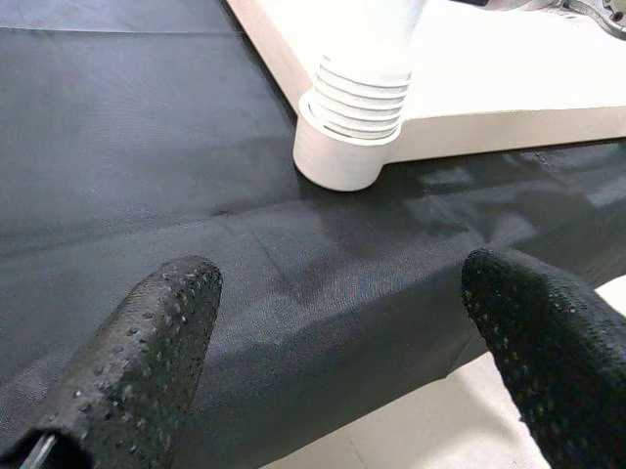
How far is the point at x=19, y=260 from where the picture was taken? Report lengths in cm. approximately 16.6 cm
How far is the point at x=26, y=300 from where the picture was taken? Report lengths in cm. approximately 15.6 cm
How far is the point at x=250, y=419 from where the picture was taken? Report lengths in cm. approximately 18.0 cm
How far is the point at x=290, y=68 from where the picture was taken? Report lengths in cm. approximately 27.4 cm
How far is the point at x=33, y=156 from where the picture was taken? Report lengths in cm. approximately 20.3 cm
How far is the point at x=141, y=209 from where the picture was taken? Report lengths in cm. approximately 19.8 cm
